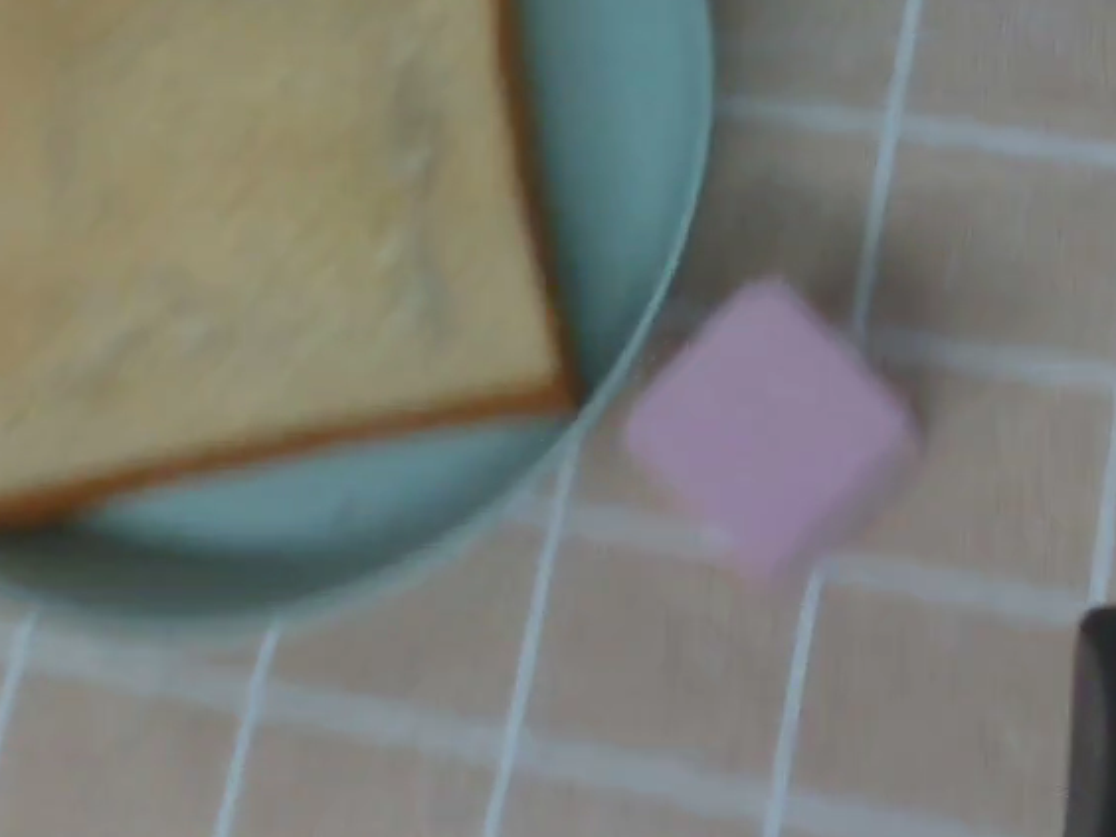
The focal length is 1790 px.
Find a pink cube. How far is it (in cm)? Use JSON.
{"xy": [776, 438], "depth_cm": 28.7}
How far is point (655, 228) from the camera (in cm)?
32.7
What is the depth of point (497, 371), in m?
0.310
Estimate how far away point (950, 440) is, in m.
0.315
